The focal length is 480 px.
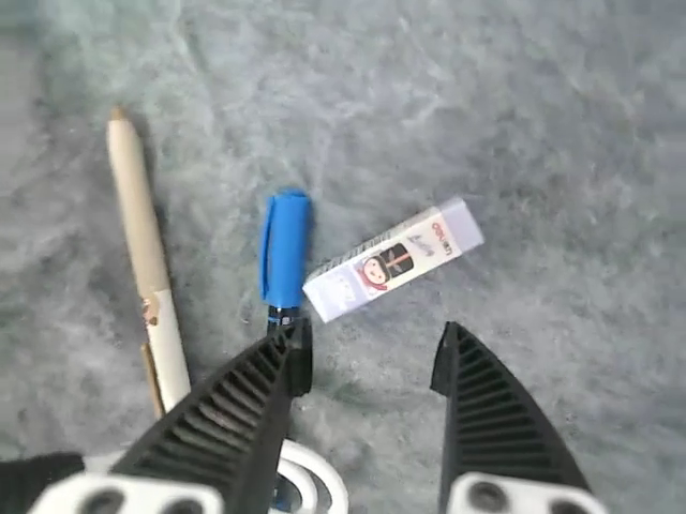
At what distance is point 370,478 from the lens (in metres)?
0.183

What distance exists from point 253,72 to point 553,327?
14.0 cm

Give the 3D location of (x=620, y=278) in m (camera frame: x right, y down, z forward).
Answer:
(0.091, 0.007, 0.165)

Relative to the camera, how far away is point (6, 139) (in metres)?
0.186

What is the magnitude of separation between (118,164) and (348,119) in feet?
0.285

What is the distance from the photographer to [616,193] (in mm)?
163

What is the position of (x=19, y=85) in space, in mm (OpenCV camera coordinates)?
(-128, -66, 184)

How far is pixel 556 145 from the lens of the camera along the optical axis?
0.541ft

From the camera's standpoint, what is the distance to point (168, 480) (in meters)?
0.077

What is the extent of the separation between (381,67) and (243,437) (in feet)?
0.433

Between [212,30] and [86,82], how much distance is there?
5.2 centimetres

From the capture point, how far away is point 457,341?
123 mm

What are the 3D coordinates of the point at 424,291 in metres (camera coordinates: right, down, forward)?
(0.026, 0.012, 0.174)

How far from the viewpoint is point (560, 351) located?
170mm

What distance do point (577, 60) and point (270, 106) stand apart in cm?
10.6

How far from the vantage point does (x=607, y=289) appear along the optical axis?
166 millimetres

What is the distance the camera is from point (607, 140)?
0.163m

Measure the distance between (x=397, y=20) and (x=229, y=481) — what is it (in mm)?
153
